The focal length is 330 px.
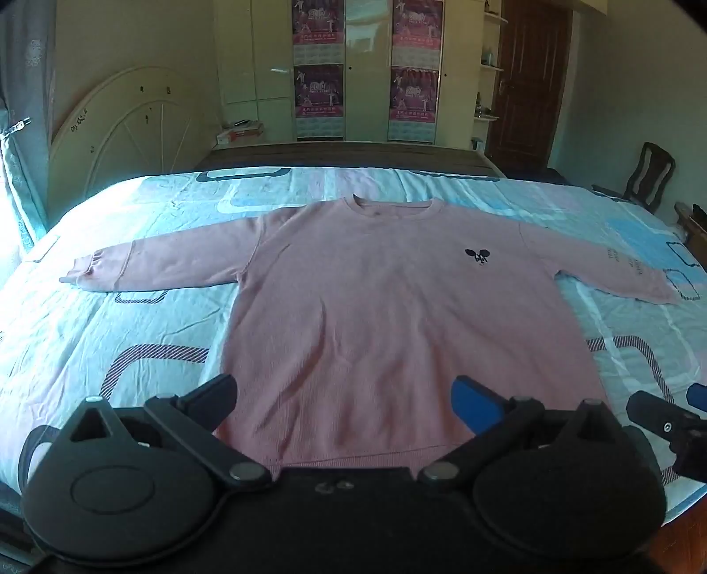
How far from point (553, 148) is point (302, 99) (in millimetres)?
2661

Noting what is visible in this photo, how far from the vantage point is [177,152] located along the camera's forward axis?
58.20 inches

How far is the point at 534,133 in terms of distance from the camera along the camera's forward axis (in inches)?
105.76

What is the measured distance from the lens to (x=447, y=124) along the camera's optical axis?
92.22 inches

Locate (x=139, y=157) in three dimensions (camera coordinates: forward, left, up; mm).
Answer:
(1152, 912, 628)

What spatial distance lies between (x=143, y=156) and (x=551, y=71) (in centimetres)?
359.6

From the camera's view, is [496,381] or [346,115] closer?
[496,381]

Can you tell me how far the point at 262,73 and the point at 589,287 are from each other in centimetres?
264.4

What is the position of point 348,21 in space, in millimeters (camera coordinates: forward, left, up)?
(1821, -21, 2092)

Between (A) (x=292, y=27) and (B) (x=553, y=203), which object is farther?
(A) (x=292, y=27)

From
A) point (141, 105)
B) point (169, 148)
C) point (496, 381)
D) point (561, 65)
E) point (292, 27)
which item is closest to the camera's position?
point (496, 381)

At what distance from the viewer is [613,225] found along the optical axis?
21.76 inches

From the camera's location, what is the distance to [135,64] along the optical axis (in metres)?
1.019

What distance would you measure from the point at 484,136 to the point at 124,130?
2.622 m

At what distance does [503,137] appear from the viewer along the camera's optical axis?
275.2 cm

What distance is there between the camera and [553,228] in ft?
1.844

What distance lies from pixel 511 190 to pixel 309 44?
2.195m

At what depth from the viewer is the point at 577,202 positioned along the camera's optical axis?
0.648 metres

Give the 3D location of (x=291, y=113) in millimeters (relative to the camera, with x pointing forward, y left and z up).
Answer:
(2316, 431, 1489)

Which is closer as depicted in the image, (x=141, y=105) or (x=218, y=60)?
(x=141, y=105)

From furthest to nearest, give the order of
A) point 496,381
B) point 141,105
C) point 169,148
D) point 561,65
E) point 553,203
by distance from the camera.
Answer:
point 561,65
point 169,148
point 141,105
point 553,203
point 496,381

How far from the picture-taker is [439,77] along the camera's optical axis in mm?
2094

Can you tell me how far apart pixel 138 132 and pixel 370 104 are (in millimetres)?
1791
